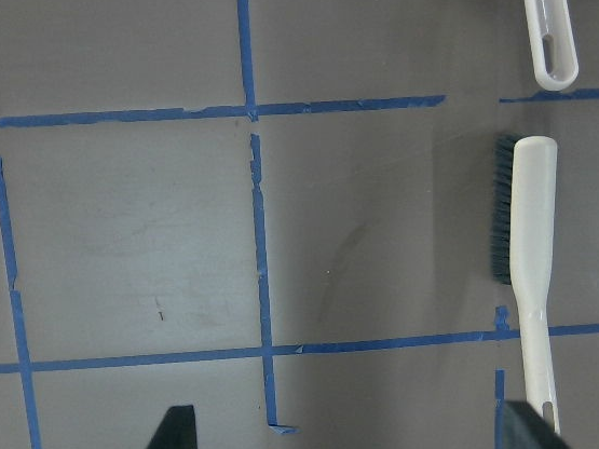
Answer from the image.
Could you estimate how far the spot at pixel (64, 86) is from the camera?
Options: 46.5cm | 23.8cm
46.5cm
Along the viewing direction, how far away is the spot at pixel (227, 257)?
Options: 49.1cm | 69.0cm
49.1cm
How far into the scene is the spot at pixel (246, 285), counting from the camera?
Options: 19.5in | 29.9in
19.5in
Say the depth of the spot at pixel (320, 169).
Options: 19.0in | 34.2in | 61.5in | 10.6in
19.0in
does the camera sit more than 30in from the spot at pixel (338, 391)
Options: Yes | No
No
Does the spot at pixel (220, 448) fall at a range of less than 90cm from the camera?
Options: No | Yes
Yes
